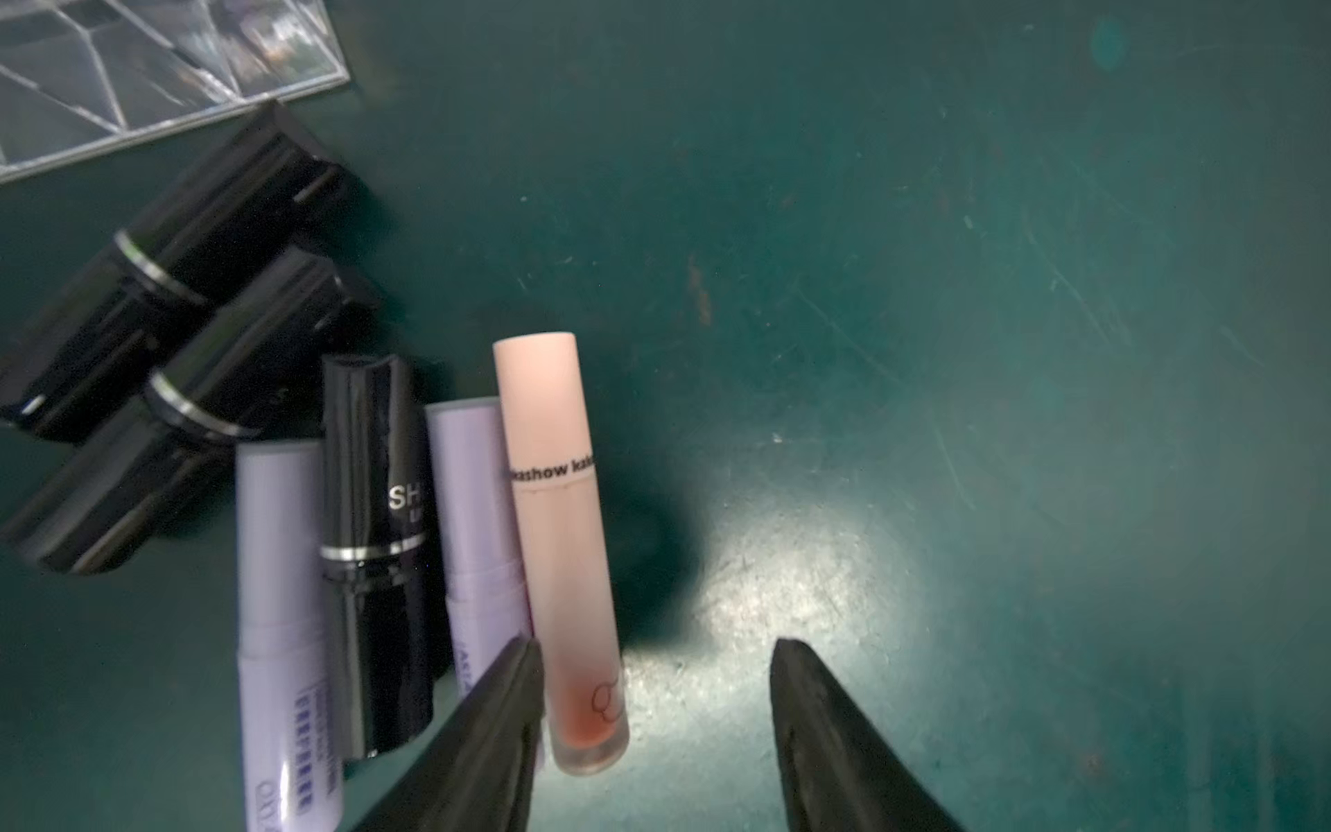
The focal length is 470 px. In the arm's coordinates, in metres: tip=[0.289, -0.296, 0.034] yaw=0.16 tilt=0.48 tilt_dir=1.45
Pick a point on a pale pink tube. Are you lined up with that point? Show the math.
Pale pink tube: at (559, 549)
Going straight down, the gripper lands at: (643, 607)
Error right in the image ≈ -0.020 m
Error up in the image ≈ 0.020 m
Image right, in the arm's axes = (cos(yaw), sin(yaw)) = (cos(0.16), sin(0.16)) = (0.987, 0.159)
Image up, in the arm's axes = (-sin(yaw), cos(yaw)) = (-0.159, 0.987)
Move = error right × image right + error up × image up = -0.020 × (0.987, 0.159) + 0.020 × (-0.159, 0.987) = (-0.023, 0.017) m
Goal = tip + move = (0.289, -0.296) + (-0.023, 0.017) = (0.266, -0.279) m
Distance to move = √((-0.023)² + 0.017²) = 0.029 m
Lined up (within 0.02 m)? 0.029 ≥ 0.02, so no
